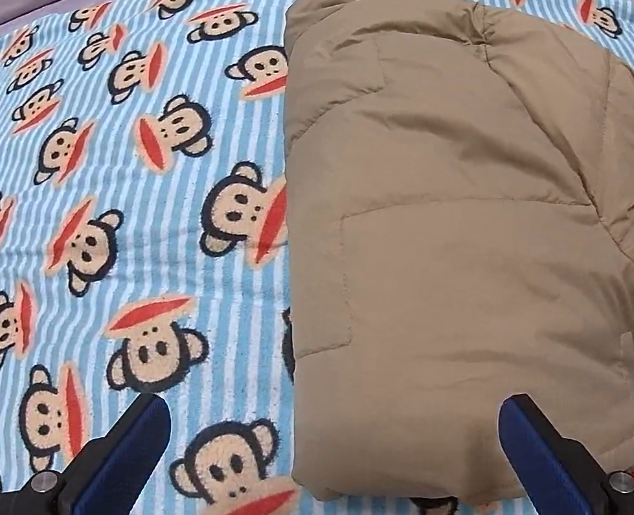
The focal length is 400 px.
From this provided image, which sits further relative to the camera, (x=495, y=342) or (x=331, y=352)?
(x=331, y=352)

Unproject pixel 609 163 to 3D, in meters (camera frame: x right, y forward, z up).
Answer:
(0.152, 0.165, 0.052)

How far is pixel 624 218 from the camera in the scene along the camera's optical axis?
0.531 ft

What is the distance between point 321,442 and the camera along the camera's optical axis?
0.16 m

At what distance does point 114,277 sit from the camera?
0.28 m

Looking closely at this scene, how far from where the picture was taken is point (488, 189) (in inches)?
6.60

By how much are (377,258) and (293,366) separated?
0.12m

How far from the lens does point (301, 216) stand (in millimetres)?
203

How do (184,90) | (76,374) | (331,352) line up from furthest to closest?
(184,90)
(76,374)
(331,352)

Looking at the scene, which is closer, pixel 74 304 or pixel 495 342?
pixel 495 342

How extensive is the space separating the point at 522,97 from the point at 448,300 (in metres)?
0.12

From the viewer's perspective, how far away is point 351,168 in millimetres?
186

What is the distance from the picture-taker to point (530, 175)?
0.549ft

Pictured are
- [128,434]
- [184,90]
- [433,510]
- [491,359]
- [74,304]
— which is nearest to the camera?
[128,434]

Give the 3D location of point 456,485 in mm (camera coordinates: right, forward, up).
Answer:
(59, 142, -96)

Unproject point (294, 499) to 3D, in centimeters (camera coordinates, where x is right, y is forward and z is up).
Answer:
(-1.5, 21.2, -14.7)

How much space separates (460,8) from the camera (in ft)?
0.69

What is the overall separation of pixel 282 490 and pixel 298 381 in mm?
93

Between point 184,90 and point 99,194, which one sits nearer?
point 99,194

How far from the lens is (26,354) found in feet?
0.84

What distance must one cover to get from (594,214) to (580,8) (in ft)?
1.51

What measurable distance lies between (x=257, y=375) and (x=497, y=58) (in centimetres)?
24.4

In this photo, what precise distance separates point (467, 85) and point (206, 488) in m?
0.28
